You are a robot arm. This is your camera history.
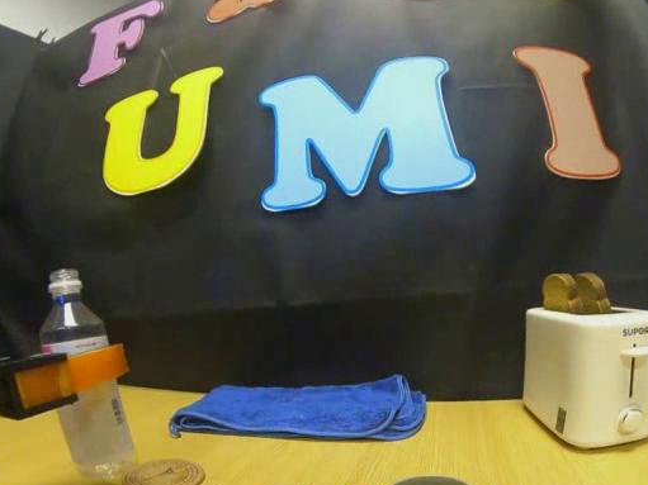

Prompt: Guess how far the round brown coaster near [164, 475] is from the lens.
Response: 33 centimetres.

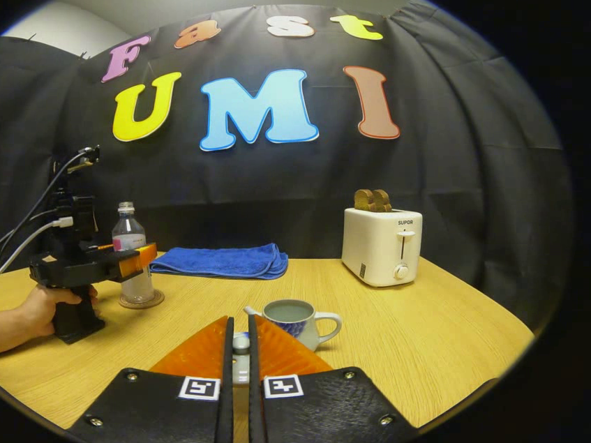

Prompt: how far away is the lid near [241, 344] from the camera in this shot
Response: 10 centimetres.

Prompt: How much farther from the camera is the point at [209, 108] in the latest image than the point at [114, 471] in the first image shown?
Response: 29 centimetres.

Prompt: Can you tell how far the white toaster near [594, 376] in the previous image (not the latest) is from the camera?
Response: 33 centimetres.

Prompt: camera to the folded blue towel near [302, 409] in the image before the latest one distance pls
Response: 52 centimetres.

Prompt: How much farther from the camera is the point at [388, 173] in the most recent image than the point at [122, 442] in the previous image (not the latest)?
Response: 32 centimetres.

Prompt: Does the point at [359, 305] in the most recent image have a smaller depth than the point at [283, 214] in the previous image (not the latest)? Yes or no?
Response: Yes.

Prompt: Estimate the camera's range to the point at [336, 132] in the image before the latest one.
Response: 69 centimetres.

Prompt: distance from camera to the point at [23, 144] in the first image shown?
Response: 78 centimetres.

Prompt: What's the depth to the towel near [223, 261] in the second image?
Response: 53 centimetres.

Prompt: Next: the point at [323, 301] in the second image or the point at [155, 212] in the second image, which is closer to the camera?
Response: The point at [323, 301] in the second image.

